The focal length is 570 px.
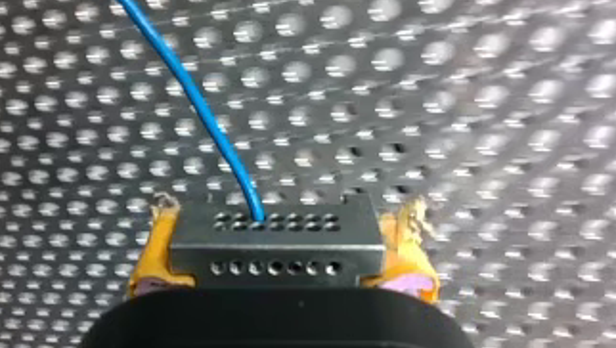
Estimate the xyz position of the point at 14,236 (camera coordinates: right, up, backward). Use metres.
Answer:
(-0.179, -0.038, -0.340)

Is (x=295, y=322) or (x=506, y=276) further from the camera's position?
(x=506, y=276)

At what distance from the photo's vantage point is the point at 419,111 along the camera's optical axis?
9.79 inches

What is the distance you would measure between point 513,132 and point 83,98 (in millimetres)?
208

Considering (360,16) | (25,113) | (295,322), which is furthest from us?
(25,113)

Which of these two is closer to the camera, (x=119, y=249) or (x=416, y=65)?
(x=416, y=65)

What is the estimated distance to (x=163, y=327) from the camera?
79 millimetres

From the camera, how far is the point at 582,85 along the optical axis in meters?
0.229

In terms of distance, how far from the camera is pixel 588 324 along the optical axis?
0.262m

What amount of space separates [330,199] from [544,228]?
0.308 ft

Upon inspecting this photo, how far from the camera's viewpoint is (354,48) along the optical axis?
0.810 feet

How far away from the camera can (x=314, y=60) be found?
0.253 metres

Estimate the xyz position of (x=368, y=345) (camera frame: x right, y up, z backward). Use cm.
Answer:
(0.8, -2.3, -7.7)

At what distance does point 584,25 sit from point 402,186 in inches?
3.70

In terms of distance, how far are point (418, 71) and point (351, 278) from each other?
0.478 feet

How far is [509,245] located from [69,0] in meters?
0.235

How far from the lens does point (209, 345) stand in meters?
0.076

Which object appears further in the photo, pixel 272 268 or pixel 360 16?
pixel 360 16

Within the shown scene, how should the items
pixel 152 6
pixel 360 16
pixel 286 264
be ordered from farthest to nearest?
1. pixel 152 6
2. pixel 360 16
3. pixel 286 264

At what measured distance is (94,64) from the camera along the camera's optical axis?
0.929 feet

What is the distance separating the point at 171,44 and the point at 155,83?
2.2cm

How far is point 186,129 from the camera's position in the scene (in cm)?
28.4

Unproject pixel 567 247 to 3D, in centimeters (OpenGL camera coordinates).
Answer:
(11.1, -3.2, -25.3)
